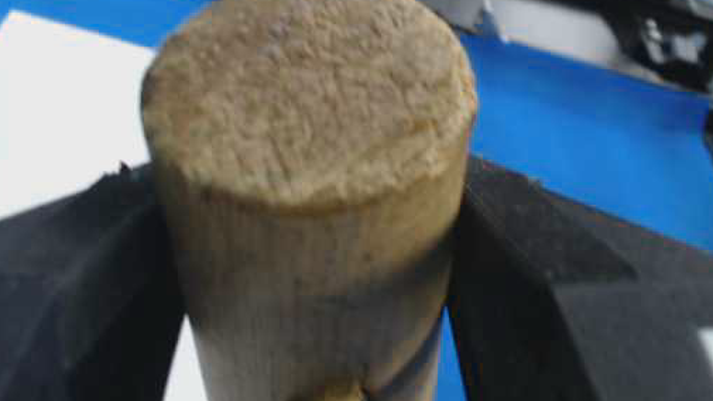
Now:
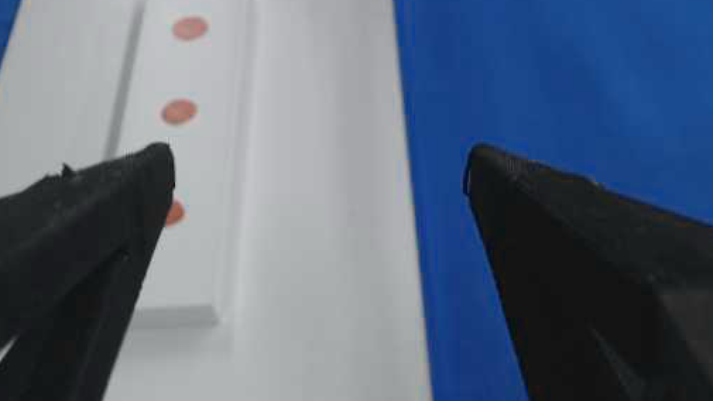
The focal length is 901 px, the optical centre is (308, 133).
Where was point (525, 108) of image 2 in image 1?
out of view
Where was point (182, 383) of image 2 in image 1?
out of view
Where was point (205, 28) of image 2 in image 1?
hidden
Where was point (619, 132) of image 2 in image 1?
out of view
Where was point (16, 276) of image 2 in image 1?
on the gripper
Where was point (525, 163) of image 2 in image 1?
on the gripper
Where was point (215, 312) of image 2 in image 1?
out of view
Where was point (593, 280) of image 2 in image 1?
on the gripper
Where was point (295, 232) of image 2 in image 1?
out of view
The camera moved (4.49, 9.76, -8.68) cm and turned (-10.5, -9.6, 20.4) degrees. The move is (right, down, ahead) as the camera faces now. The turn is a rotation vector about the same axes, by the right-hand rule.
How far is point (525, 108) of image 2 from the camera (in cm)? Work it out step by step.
Match in image 1: out of view, so can't triangulate
Estimated depth ≈ 46.1 cm
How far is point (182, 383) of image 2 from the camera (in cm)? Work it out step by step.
Match in image 1: out of view, so can't triangulate
Estimated depth ≈ 37.9 cm
